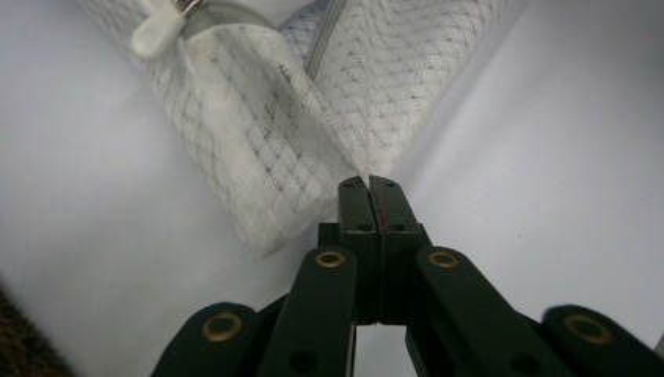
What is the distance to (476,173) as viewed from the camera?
14.3cm

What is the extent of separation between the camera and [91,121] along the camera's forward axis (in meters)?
0.138

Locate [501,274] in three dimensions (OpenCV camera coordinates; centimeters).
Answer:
(6.7, 3.4, 13.4)

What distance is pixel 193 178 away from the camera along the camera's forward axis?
13.5 centimetres

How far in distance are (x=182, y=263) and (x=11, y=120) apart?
0.297 feet

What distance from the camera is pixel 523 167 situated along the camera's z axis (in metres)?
0.145

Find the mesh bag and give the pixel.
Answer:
[267, 148]

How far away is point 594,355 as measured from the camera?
0.048m

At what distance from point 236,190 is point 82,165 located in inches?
2.95

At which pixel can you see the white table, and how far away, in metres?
(550, 157), 0.147 metres

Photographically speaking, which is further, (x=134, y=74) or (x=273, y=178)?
(x=134, y=74)

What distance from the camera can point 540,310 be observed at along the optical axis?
13.2 centimetres

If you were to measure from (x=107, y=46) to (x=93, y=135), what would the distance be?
0.133 feet

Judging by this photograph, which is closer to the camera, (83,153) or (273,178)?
(273,178)

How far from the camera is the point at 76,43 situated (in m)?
0.144

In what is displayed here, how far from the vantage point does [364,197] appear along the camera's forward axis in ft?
0.307

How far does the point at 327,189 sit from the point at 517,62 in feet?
0.371

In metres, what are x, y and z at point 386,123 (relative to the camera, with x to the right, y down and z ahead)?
(0.021, -0.024, 0.128)

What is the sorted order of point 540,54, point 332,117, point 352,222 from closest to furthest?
point 352,222 < point 332,117 < point 540,54
